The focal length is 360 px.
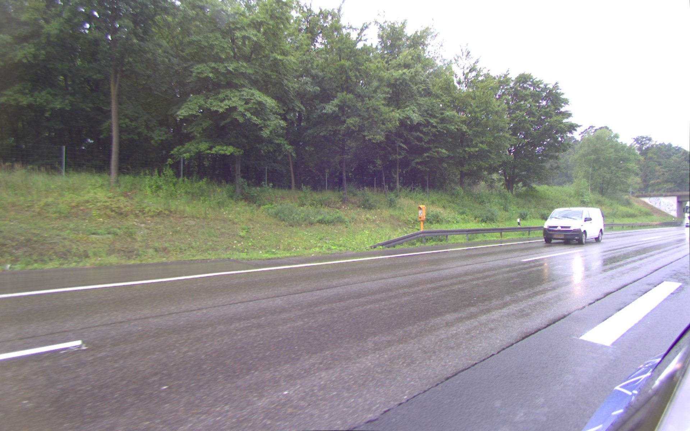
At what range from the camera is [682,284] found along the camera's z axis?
7.57m

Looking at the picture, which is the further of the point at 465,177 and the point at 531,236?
the point at 465,177

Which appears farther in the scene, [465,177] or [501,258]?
[465,177]

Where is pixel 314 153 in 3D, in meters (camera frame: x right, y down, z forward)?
(-1.91, -4.08, 26.00)

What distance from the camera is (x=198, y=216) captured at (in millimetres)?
14252

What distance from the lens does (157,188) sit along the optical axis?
54.7ft

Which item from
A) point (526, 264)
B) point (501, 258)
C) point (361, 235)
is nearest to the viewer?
point (526, 264)

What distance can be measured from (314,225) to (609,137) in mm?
66691

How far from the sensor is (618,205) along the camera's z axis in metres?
55.2

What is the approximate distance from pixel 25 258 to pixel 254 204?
30.6 feet

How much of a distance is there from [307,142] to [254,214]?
792 centimetres

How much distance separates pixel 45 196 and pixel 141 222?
12.8 ft

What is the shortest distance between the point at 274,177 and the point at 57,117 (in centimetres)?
1594

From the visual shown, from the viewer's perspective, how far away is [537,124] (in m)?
40.5

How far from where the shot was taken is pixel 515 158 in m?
38.0

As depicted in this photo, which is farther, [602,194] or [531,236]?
[602,194]

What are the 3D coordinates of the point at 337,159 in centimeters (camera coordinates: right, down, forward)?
(-16, -358, 2559)

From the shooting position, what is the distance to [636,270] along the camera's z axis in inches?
373

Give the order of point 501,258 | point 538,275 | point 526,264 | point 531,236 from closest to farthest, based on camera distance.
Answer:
point 538,275 < point 526,264 < point 501,258 < point 531,236

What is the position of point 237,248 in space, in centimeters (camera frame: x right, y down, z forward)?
(-378, 132, 1315)

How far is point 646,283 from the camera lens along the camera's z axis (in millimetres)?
7694

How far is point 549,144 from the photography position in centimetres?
3956

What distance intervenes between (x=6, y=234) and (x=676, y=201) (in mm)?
95408
